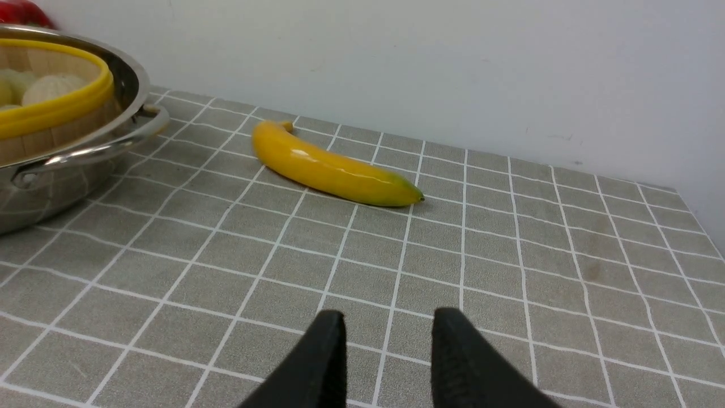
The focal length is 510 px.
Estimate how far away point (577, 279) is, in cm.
42.1
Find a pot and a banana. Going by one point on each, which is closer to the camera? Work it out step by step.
Pot: pixel (68, 170), depth ≈ 36.2 cm
Banana: pixel (334, 166), depth ≈ 46.2 cm
Depths: 36.2 < 46.2
Closer: pot
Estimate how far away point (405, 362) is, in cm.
32.6
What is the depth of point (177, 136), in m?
0.533
